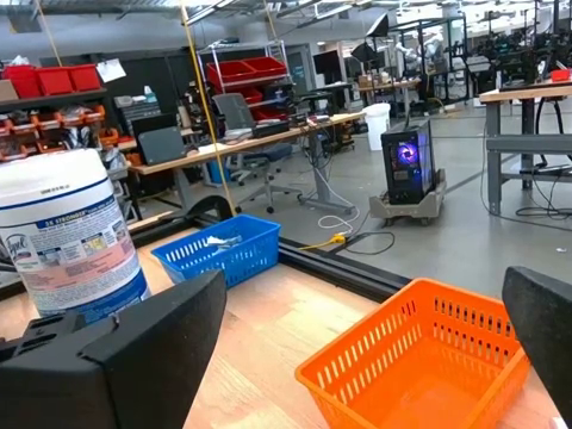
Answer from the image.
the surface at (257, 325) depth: 43 cm
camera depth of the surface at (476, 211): 242 cm
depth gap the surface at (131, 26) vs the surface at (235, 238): 347 cm
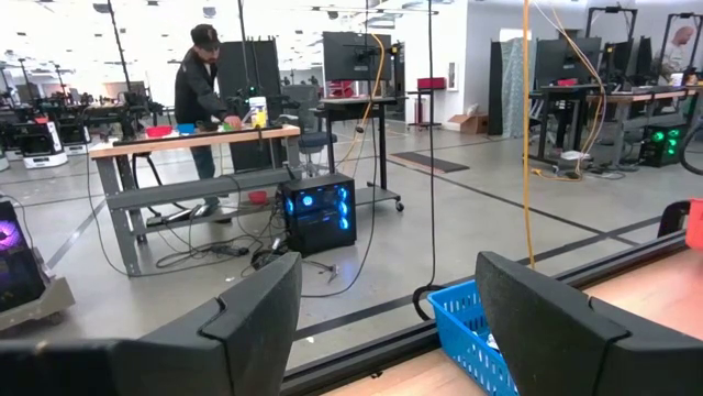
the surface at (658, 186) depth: 263 cm
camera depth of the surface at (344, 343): 131 cm
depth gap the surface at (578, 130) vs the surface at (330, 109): 86 cm
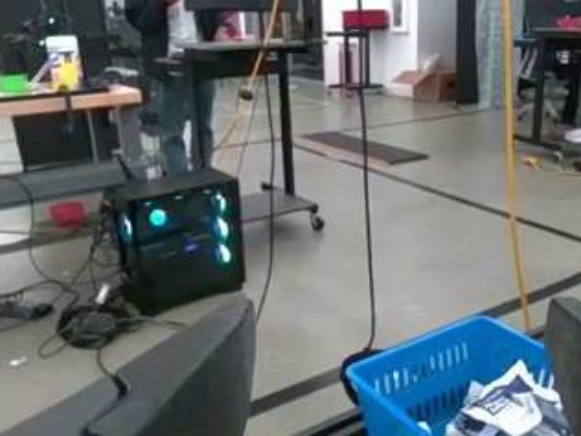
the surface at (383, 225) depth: 247 cm
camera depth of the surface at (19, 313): 197 cm
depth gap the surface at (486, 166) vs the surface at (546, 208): 60 cm
